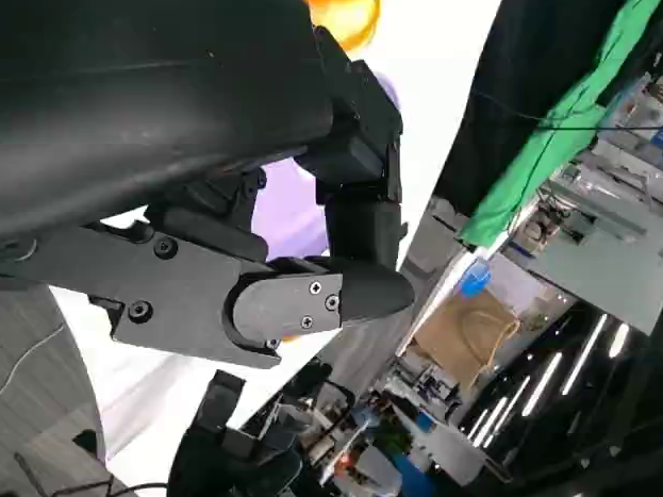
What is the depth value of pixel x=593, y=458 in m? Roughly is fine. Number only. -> 4.20
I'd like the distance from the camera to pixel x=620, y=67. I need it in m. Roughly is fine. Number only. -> 0.89
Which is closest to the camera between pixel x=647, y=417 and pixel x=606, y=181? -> pixel x=647, y=417
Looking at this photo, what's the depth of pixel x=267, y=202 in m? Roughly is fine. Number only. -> 0.35
